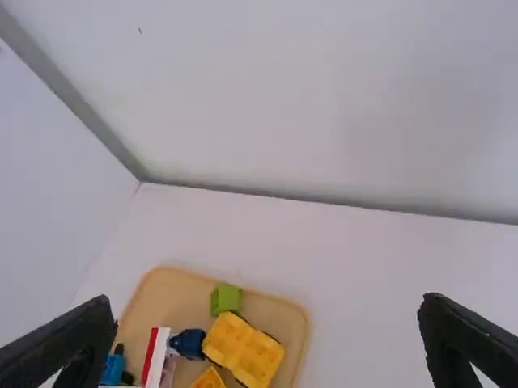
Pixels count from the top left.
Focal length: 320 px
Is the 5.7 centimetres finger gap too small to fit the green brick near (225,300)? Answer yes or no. No.
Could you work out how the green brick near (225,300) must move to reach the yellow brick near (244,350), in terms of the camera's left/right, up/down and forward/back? Right: 2.8 centimetres, down: 4.4 centimetres and back: 4.7 centimetres.
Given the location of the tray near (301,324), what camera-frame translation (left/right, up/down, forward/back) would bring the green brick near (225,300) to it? Right: 9.7 centimetres, down: 2.1 centimetres and back: 2.7 centimetres.
